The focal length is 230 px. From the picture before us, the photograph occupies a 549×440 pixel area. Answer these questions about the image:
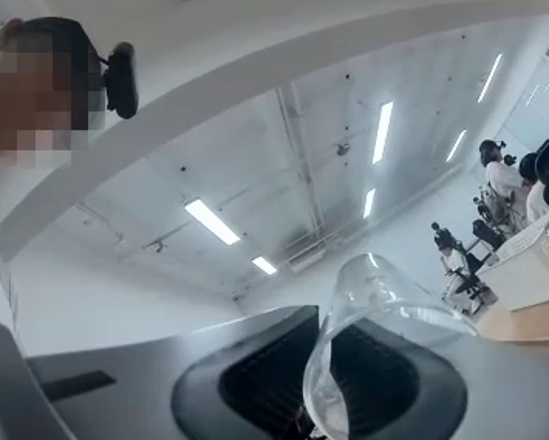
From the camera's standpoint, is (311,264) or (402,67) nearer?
(402,67)

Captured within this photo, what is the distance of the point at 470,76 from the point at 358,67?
12.467 ft

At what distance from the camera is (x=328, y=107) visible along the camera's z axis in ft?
10.562

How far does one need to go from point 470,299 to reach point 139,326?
487.8 centimetres

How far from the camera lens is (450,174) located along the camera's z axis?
572.3cm

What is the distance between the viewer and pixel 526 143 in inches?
130.99

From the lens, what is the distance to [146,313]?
10.382ft

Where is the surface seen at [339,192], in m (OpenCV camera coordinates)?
(1.526, -0.631, 5.361)

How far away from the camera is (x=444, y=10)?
89.3 cm

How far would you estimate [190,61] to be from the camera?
0.972 m

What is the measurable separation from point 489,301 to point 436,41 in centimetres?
450.6

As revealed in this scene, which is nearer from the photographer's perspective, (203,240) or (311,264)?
(203,240)

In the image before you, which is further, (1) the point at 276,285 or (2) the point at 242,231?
(1) the point at 276,285

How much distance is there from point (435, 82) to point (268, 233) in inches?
187.82

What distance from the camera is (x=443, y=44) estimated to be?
2.802m

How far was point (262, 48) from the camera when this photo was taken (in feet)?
2.880

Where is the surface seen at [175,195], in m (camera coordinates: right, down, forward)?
(-1.338, -0.300, 3.137)
